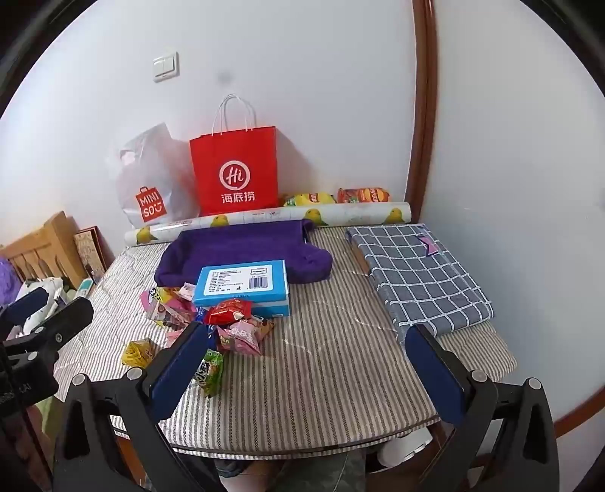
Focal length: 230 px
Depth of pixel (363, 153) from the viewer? 27.3 inches
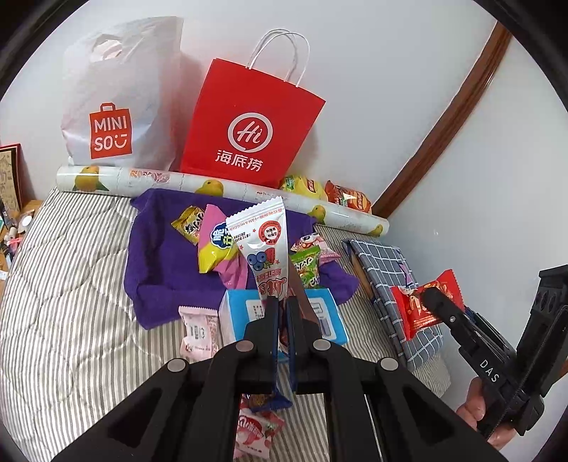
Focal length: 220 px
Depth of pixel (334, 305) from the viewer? 11.8 inches
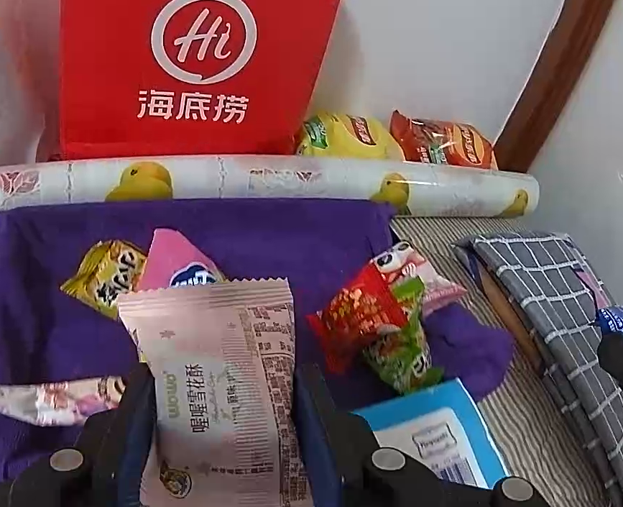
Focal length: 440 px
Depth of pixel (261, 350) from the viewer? 4.7 inches
